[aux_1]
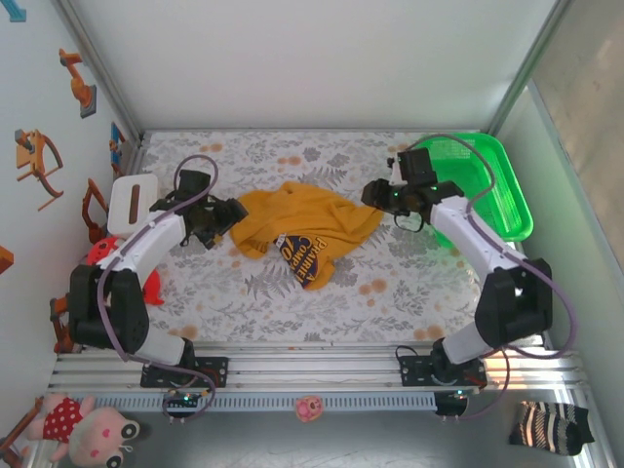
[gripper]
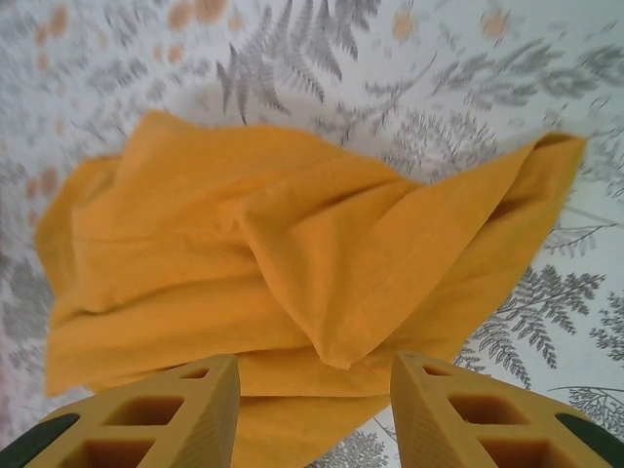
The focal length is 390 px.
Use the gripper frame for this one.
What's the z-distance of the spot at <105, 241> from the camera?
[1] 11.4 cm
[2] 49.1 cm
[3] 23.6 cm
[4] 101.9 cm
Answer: 3
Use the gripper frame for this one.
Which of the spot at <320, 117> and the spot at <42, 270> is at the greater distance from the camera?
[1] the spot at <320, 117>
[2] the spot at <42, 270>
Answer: 2
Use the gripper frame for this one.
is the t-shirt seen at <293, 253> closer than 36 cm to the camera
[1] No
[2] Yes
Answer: 2
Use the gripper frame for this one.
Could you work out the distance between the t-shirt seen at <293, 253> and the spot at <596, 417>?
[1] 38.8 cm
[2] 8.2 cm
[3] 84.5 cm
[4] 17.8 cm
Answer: 4
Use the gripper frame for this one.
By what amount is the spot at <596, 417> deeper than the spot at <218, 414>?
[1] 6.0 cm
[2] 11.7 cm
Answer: 2
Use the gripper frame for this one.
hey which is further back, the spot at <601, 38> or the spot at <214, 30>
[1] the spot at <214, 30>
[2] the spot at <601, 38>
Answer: 1
